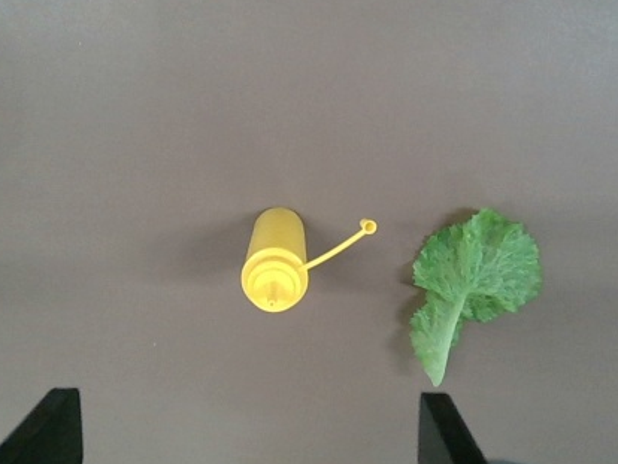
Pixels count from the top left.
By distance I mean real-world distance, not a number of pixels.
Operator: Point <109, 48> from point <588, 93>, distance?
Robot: 433 millimeters
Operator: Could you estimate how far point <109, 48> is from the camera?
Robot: 496 millimeters
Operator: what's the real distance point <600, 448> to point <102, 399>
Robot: 521 millimeters
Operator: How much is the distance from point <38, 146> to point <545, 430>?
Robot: 579 millimeters
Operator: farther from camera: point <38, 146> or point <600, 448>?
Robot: Point <600, 448>
